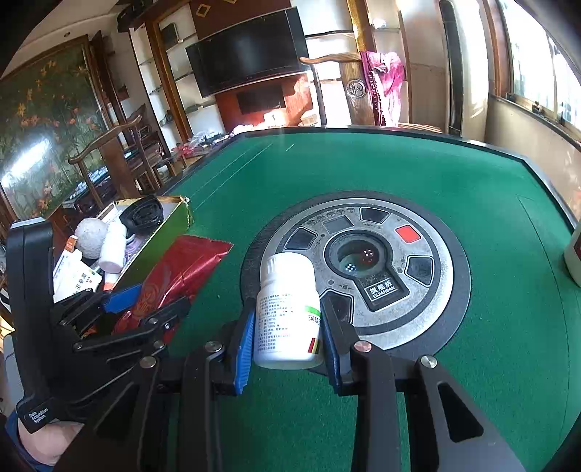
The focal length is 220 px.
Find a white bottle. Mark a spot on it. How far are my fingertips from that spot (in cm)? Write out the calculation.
Where the fingertips would meet: pixel (289, 308), depth ≈ 12.9 cm
White bottle: pixel (288, 308), depth ≈ 9.9 cm
Ahead = object depth - fingertip depth = 9.9 - 12.9 = -3.0 cm
Right of the fingertips ≈ -0.1 cm
Down from the fingertips ≈ -0.8 cm
Total distance = √(ahead² + right² + down²) = √((-3.0)² + (-0.1)² + (-0.8)²) = 3.1 cm
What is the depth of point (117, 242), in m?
0.214
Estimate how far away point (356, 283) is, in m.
0.186
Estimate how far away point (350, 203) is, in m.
0.272
